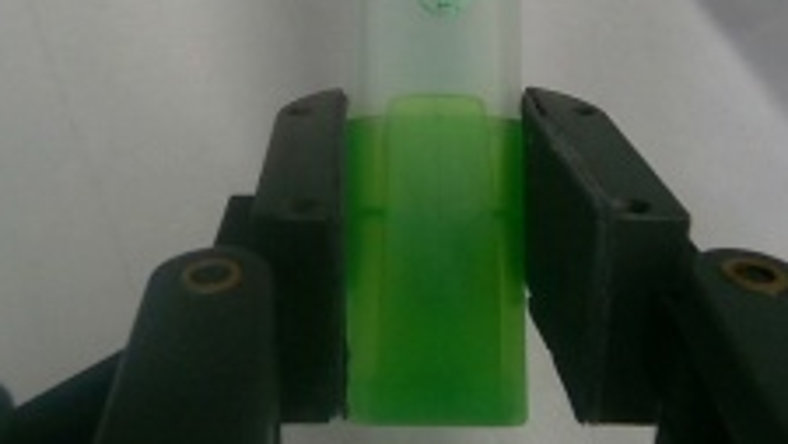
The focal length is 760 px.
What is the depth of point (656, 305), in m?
0.072
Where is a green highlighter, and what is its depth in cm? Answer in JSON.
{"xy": [436, 372], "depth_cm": 8.5}
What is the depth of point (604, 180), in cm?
7.5
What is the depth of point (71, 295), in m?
0.159
